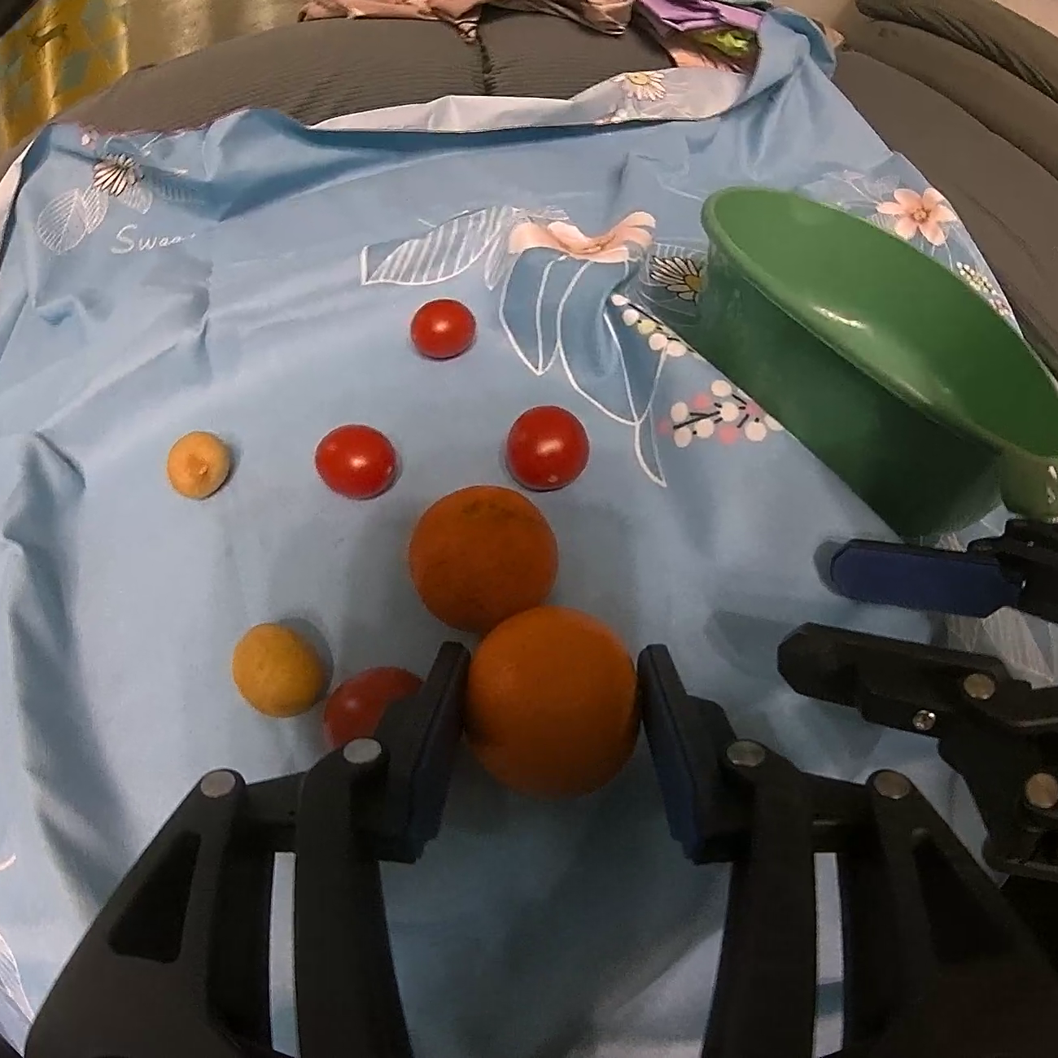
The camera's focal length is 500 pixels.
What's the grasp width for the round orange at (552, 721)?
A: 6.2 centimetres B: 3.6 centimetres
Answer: B
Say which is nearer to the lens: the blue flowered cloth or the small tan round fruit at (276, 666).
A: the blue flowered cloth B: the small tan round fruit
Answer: B
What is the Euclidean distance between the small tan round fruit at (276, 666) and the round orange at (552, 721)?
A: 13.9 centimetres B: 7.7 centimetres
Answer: B
